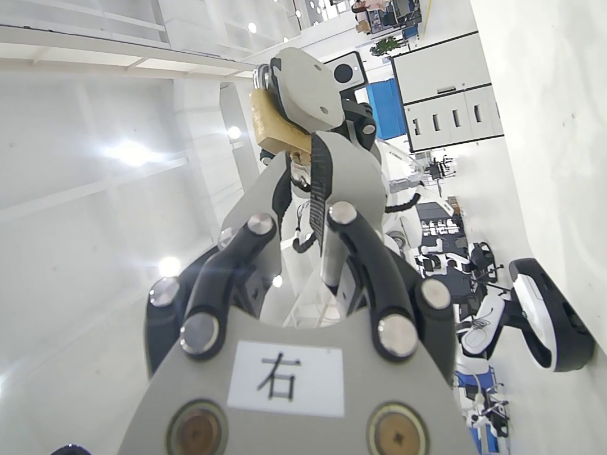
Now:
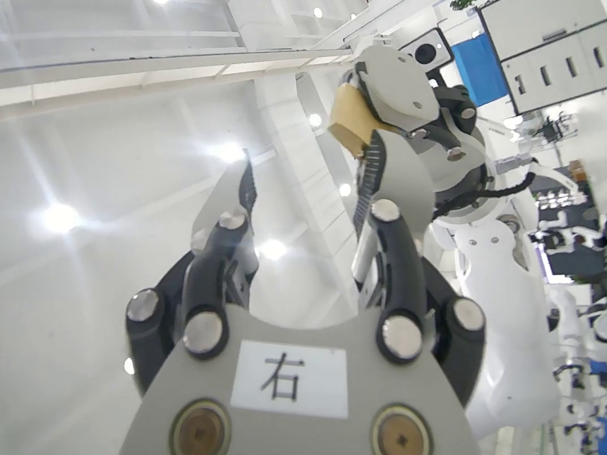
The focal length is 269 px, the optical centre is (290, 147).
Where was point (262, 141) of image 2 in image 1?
[172, 147]
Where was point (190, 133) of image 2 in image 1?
[89, 126]
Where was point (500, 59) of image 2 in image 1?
[403, 102]
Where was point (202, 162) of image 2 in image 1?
[99, 161]
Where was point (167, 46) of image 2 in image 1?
[77, 22]
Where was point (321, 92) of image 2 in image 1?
[244, 106]
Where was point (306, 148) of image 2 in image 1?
[222, 159]
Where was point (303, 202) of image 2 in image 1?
[212, 215]
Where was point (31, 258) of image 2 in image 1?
out of view
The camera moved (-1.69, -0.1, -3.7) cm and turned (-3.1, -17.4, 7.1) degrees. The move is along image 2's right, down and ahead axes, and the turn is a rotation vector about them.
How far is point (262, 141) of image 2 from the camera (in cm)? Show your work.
In image 1: (172, 147)
Lens distortion: small
With the camera's turn undone = (172, 147) rotated by (3.1, 17.4, -7.1) degrees = (260, 142)
Shift in x = 260 − 262 = -2 px, too small to triangulate
Depth ≈ 474.6 cm
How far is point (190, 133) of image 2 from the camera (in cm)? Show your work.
In image 1: (89, 126)
Lens distortion: too large to triangulate
Depth ≈ 399.4 cm
